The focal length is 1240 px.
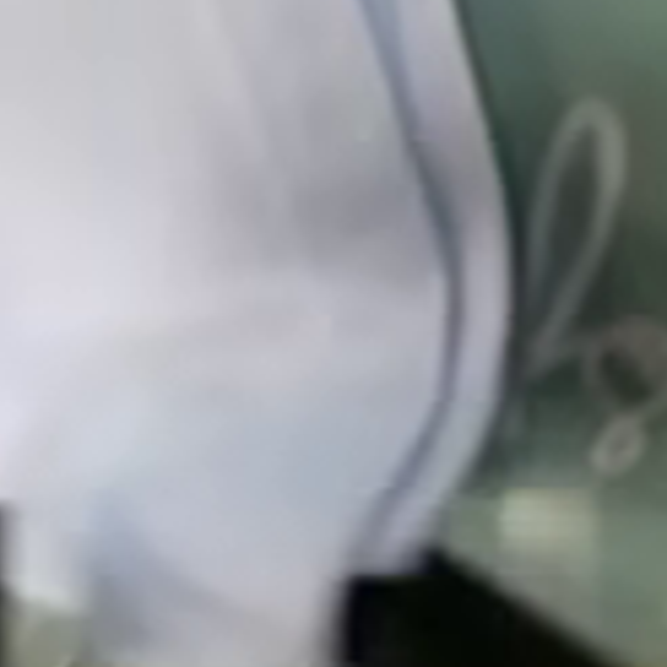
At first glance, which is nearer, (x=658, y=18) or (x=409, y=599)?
(x=658, y=18)

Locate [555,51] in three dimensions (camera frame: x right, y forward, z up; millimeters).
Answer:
(21, 119, 26)

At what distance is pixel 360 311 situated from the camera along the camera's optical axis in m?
0.149

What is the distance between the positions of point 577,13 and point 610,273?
29 millimetres

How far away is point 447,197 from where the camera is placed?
134 millimetres

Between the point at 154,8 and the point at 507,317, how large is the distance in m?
0.051

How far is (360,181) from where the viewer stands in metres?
0.137

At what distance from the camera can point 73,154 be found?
0.503ft

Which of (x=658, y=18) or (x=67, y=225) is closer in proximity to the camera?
(x=658, y=18)

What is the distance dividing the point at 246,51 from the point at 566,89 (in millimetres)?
33

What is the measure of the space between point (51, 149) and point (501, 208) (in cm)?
5.8

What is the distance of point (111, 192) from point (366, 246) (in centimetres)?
3.4

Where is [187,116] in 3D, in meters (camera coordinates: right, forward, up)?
(-0.017, 0.141, 0.025)

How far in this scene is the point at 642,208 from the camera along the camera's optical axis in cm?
12.7

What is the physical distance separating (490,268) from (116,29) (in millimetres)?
49

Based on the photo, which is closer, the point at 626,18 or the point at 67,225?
the point at 626,18

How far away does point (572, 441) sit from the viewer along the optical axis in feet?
0.491

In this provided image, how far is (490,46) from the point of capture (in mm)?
121

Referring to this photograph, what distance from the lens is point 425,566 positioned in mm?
169

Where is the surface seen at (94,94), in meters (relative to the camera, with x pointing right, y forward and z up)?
(-0.028, 0.145, 0.028)

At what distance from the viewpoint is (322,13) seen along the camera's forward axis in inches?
4.90
